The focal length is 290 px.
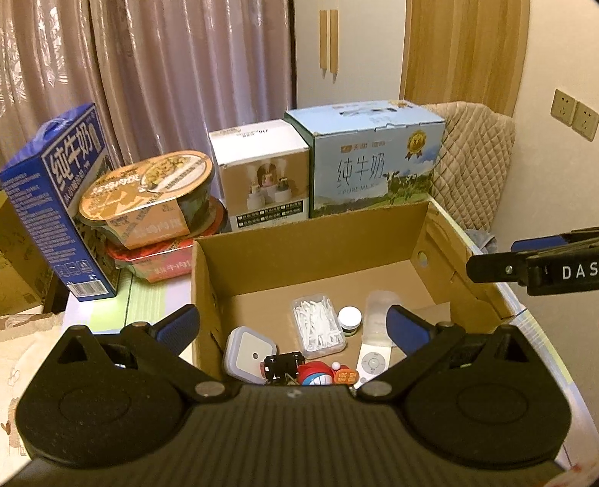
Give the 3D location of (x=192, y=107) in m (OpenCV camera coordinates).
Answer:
(-0.488, -0.622, 1.133)

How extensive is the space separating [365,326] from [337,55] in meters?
0.795

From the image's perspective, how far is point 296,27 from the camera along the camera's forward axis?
95.1 cm

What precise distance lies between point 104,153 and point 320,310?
474mm

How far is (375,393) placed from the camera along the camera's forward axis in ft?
0.191

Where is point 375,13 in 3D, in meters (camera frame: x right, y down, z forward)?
(0.187, -0.552, 0.503)

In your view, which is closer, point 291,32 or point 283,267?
point 283,267

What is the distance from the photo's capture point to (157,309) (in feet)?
1.323

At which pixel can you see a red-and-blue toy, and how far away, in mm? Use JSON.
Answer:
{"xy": [316, 376], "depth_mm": 295}

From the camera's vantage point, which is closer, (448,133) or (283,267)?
(283,267)

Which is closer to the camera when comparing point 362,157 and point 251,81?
point 362,157

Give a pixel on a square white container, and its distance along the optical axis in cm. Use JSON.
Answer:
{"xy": [249, 353], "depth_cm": 31.3}

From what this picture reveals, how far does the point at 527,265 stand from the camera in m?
0.116

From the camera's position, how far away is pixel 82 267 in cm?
34.8

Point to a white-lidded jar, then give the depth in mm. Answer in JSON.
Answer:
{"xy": [349, 317], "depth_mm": 363}

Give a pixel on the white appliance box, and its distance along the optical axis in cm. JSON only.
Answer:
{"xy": [262, 179], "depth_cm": 39.4}

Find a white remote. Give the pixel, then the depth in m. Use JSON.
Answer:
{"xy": [371, 363], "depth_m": 0.332}

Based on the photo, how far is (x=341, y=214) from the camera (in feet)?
1.174

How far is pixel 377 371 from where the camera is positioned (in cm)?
32.1

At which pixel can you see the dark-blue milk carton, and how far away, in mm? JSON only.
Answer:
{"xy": [52, 210], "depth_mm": 270}

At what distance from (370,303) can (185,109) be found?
3.961 feet

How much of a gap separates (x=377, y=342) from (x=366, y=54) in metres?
0.676

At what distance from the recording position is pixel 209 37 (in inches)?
36.76
